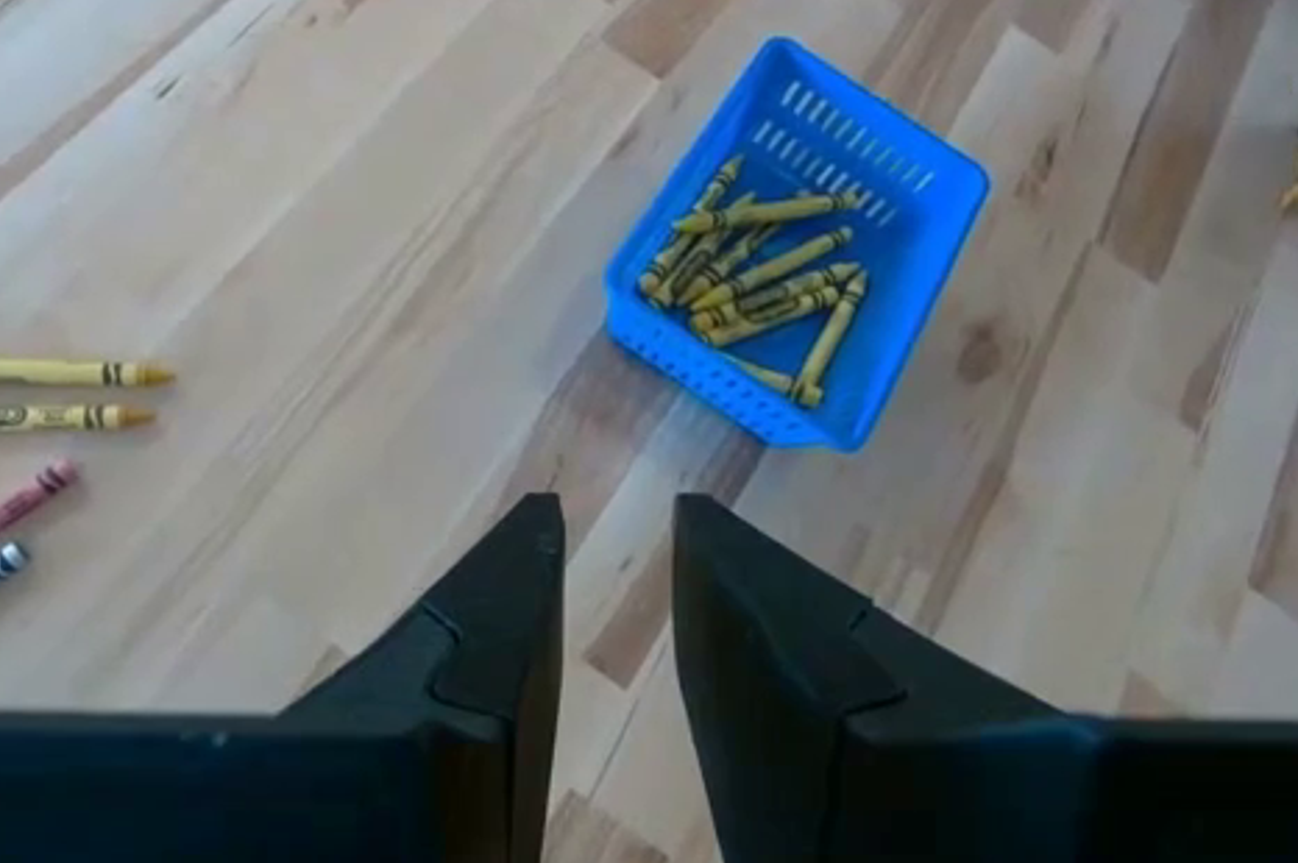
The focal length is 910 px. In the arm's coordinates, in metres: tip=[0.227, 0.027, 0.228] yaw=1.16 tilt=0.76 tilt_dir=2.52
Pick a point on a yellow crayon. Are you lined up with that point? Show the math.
Yellow crayon: at (23, 416)
Where the gripper would land if it went straight down: (444, 683)
Error right in the image ≈ -0.158 m
Error up in the image ≈ 0.090 m
Image right, in the arm's axes = (cos(yaw), sin(yaw)) = (cos(1.16), sin(1.16)) = (0.399, 0.917)
Image up, in the arm's axes = (-sin(yaw), cos(yaw)) = (-0.917, 0.399)
Move = error right × image right + error up × image up = -0.158 × (0.399, 0.917) + 0.090 × (-0.917, 0.399) = (-0.146, -0.109) m
Target = tip + move = (0.227, 0.027) + (-0.146, -0.109) = (0.081, -0.082) m
Distance to move = √((-0.146)² + (-0.109)²) = 0.182 m
Lined up (within 0.02 m)? 0.182 ≥ 0.02, so no
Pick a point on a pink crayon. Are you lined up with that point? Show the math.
Pink crayon: at (54, 477)
Where the gripper would land if it went straight down: (444, 683)
Error right in the image ≈ -0.144 m
Error up in the image ≈ 0.068 m
Image right, in the arm's axes = (cos(yaw), sin(yaw)) = (cos(1.16), sin(1.16)) = (0.399, 0.917)
Image up, in the arm's axes = (-sin(yaw), cos(yaw)) = (-0.917, 0.399)
Move = error right × image right + error up × image up = -0.144 × (0.399, 0.917) + 0.068 × (-0.917, 0.399) = (-0.120, -0.105) m
Target = tip + move = (0.227, 0.027) + (-0.120, -0.105) = (0.107, -0.078) m
Distance to move = √((-0.120)² + (-0.105)²) = 0.159 m
Lined up (within 0.02 m)? 0.159 ≥ 0.02, so no
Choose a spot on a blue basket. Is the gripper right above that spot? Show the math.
Blue basket: at (823, 137)
Where the gripper would land if it went straight down: (444, 683)
Error right in the image ≈ 0.159 m
Error up in the image ≈ 0.233 m
Image right, in the arm's axes = (cos(yaw), sin(yaw)) = (cos(1.16), sin(1.16)) = (0.399, 0.917)
Image up, in the arm's axes = (-sin(yaw), cos(yaw)) = (-0.917, 0.399)
Move = error right × image right + error up × image up = 0.159 × (0.399, 0.917) + 0.233 × (-0.917, 0.399) = (-0.150, 0.239) m
Target = tip + move = (0.227, 0.027) + (-0.150, 0.239) = (0.077, 0.266) m
Distance to move = √((-0.150)² + 0.239²) = 0.282 m
Lined up (within 0.02 m)? 0.282 ≥ 0.02, so no
